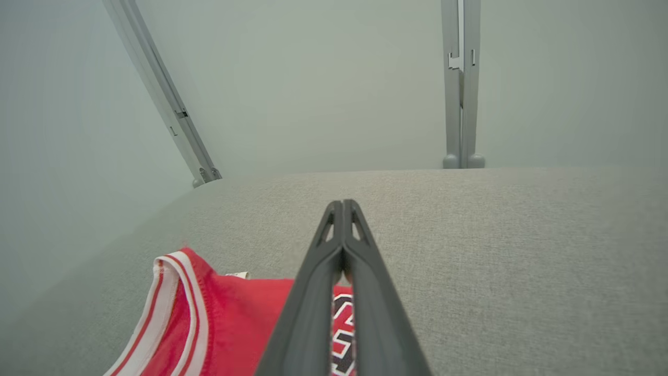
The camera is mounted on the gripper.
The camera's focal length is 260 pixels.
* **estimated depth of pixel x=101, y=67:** 74 centimetres
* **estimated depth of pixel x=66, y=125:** 67 centimetres
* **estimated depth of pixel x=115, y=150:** 78 centimetres
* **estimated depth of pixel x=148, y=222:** 51 centimetres
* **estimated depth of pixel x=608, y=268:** 20 centimetres
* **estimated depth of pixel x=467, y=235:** 27 centimetres
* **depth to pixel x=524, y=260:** 22 centimetres
